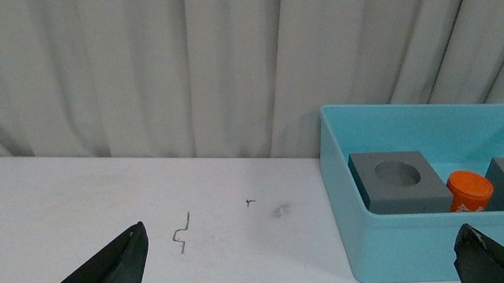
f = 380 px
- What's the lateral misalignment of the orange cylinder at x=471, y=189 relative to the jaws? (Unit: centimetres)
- 22.1 cm right.
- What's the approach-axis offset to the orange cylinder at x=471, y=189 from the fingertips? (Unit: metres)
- 0.252 m.
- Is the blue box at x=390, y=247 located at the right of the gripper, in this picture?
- Yes.
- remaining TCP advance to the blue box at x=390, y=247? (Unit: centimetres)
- 18.5 cm.
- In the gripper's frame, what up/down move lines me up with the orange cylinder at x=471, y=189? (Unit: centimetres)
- 17.2 cm down.
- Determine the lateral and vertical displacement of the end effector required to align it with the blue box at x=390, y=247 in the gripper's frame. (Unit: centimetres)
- 11.6 cm right / 19.1 cm down.
